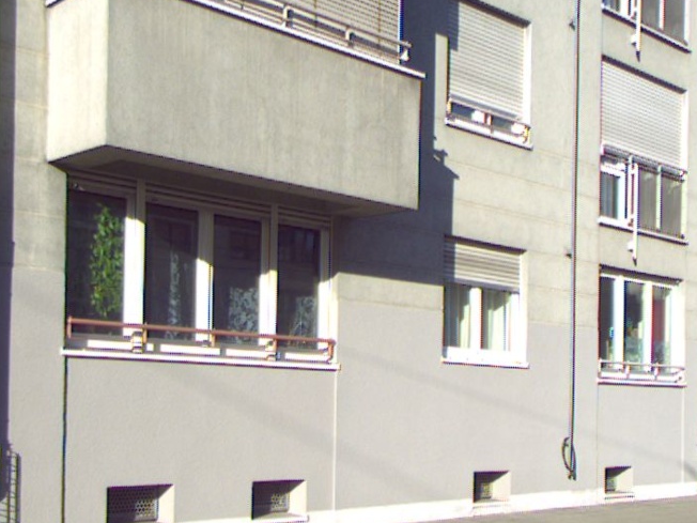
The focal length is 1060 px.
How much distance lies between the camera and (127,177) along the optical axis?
9185mm

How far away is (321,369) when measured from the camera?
1056cm

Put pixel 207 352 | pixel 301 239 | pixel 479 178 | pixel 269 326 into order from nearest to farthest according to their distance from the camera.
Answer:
pixel 207 352 → pixel 269 326 → pixel 301 239 → pixel 479 178

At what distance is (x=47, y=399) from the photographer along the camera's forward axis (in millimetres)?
8350

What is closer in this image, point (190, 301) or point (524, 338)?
point (190, 301)

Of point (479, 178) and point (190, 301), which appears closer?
point (190, 301)

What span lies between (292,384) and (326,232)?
1606 mm

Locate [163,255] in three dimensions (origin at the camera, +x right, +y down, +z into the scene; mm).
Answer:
(-1711, -59, 9750)

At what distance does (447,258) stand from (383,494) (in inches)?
109

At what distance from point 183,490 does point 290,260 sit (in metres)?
2.70

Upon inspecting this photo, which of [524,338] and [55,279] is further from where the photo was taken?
[524,338]

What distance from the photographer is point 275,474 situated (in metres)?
10.0

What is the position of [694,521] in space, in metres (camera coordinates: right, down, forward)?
(3.84, 2.80, 11.89)

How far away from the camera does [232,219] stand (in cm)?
1043

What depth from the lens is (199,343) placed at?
9683 mm

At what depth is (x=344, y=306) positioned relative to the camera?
1082 centimetres

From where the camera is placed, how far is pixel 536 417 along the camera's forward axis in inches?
512

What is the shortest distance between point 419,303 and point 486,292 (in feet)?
5.86

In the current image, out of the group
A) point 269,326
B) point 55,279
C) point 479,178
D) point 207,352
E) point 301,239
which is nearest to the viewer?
point 55,279

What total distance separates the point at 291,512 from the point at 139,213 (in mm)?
3157

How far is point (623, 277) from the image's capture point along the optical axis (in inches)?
585

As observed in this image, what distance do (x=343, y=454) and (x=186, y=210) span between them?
2.84 m

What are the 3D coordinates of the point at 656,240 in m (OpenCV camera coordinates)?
(4.27, -0.26, 15.27)
